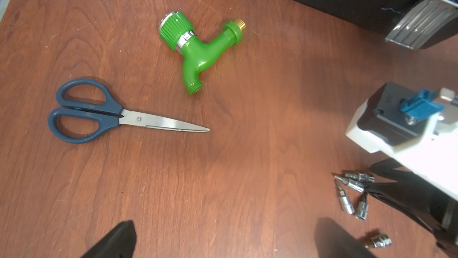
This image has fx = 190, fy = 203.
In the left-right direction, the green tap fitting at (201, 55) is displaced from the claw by 1.2 in to the left.
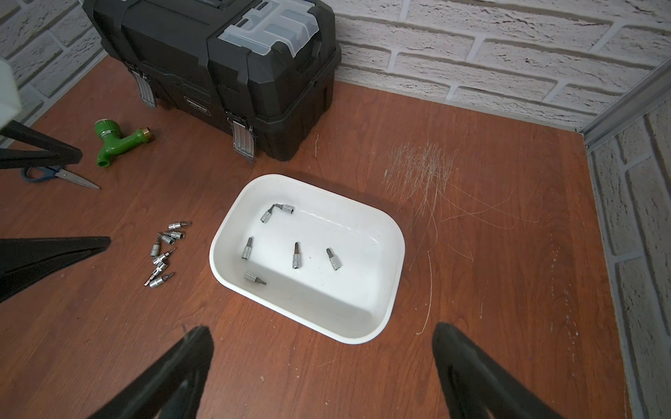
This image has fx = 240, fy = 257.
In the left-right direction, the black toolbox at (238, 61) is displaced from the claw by 4.5 in to the left.
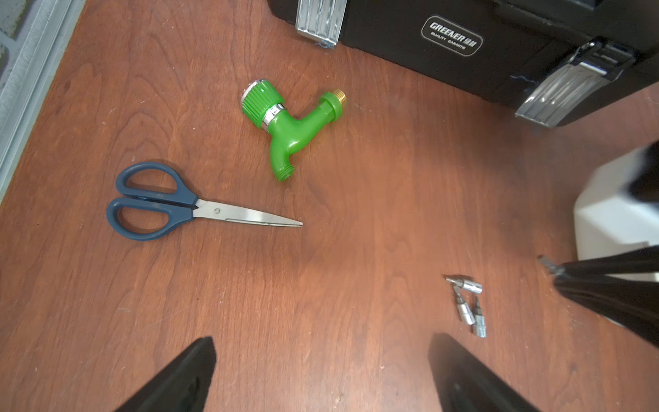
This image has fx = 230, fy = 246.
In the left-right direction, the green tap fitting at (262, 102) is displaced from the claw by 2.2 in to the left.
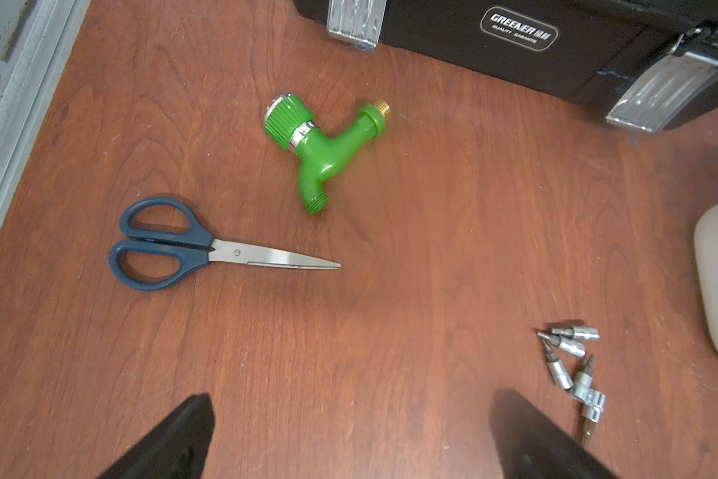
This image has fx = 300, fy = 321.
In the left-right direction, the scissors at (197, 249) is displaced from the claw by 4.6 in to the left.
